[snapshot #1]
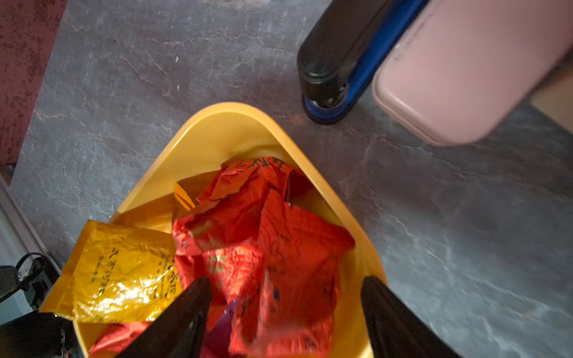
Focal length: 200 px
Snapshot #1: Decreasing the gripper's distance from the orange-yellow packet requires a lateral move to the left.
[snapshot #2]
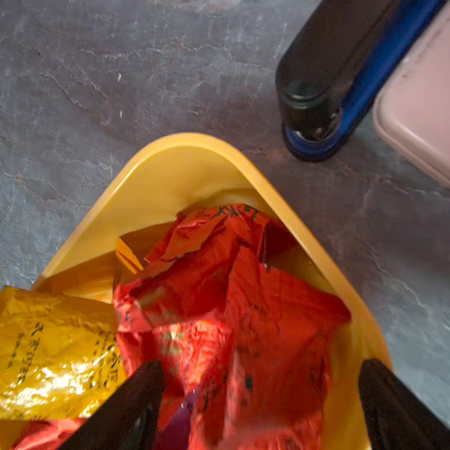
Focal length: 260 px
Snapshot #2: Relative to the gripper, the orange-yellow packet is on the left.
